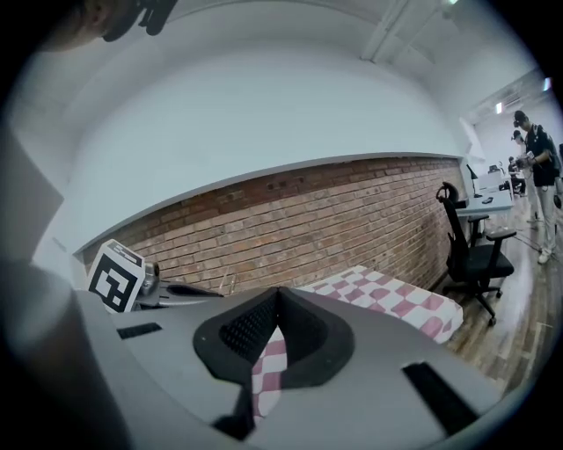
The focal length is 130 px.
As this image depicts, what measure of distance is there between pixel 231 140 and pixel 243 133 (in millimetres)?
72

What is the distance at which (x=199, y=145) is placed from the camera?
1.934 feet

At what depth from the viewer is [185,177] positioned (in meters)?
0.58

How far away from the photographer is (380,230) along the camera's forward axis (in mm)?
817

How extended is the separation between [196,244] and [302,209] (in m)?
0.66

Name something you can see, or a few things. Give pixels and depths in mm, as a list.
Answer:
- cloth [387, 294]: 416 mm

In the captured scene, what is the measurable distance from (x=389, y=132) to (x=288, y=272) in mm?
1237

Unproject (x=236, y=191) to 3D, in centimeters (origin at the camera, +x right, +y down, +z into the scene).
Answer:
(-27.0, -18.7, 74.3)

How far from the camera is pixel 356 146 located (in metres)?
0.68

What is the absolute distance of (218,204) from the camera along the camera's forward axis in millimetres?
731

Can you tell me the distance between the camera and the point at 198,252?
70.6 centimetres

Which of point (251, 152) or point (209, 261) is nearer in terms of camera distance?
point (251, 152)

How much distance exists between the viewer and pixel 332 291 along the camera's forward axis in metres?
0.60

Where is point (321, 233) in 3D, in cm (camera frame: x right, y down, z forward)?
(23.3, 6.2, 77.5)

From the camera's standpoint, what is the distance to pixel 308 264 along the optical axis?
0.76 metres

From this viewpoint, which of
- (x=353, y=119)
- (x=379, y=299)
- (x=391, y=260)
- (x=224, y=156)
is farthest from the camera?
(x=391, y=260)

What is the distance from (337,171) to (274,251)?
0.65m

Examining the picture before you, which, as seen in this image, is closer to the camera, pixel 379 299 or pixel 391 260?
pixel 379 299
